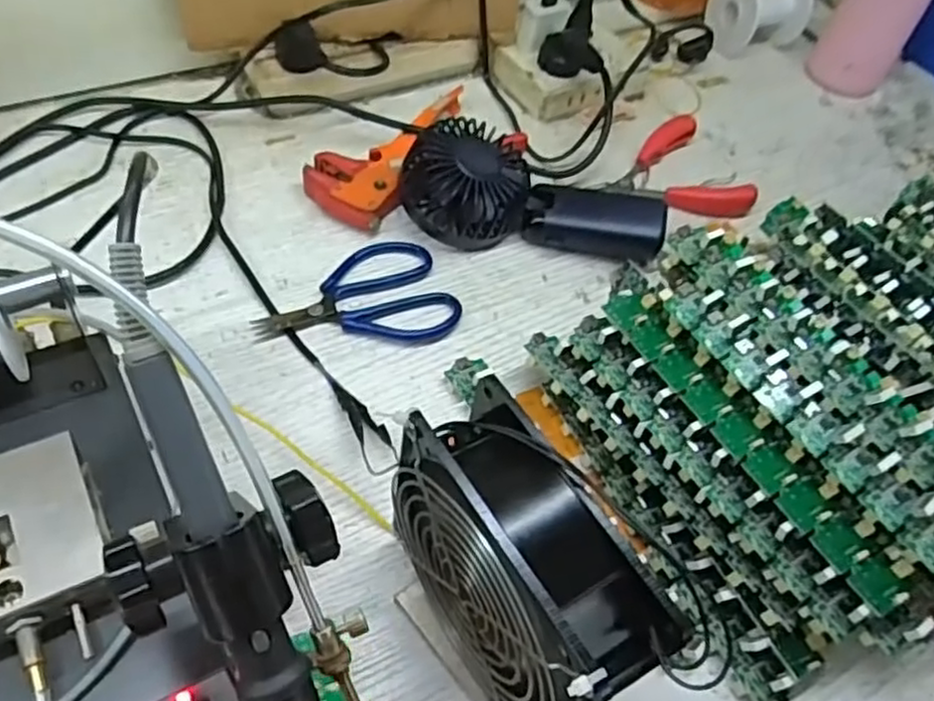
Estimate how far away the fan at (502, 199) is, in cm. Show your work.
Edges: (408, 152), (658, 253)
Real size: about 18.9 cm
Apparent size = sqrt((658 - 408)^2 + (253 - 152)^2) = 270 px
Focal length: about 720 px
Distance from the camera = focal length * real size / apparent size = 720 * 18.9 / 270 = 50.4 cm
